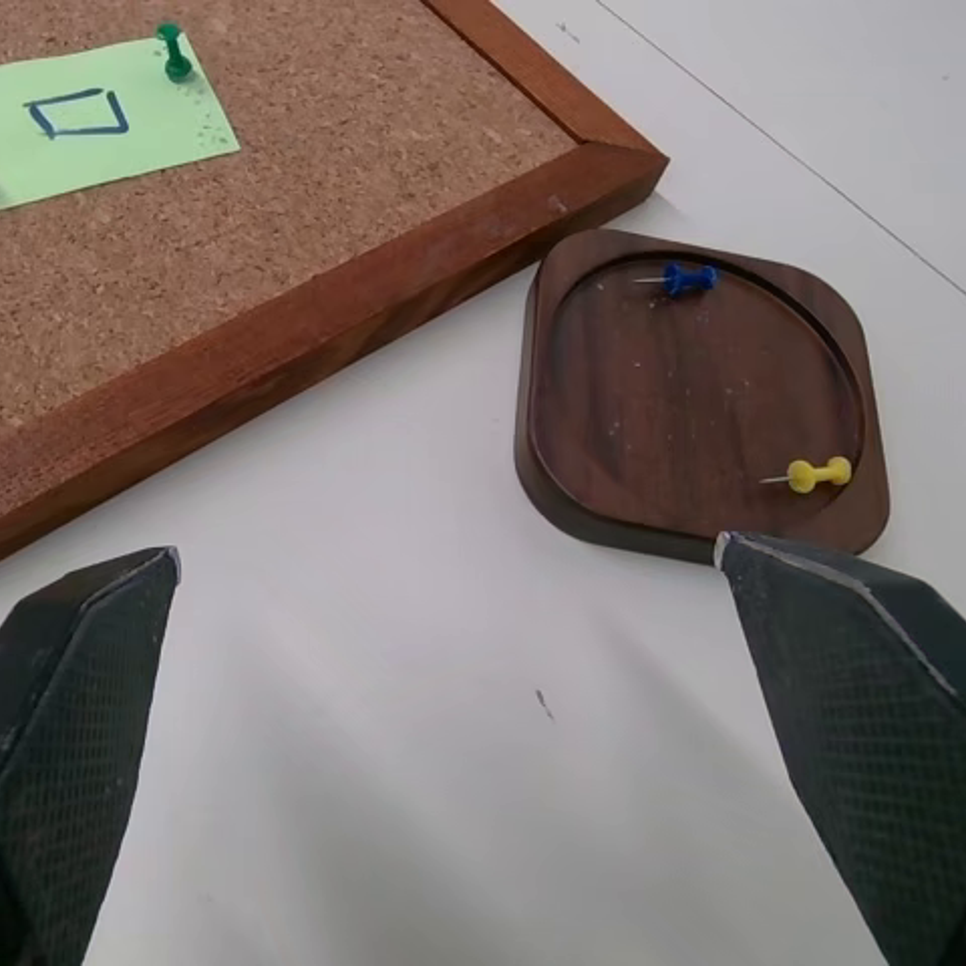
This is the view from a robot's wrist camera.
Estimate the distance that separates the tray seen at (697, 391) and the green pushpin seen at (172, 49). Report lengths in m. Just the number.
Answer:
0.167
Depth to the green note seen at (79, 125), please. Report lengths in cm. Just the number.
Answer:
21.0
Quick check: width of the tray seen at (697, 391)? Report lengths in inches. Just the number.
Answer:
3.6
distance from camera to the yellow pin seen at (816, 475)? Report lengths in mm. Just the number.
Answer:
182
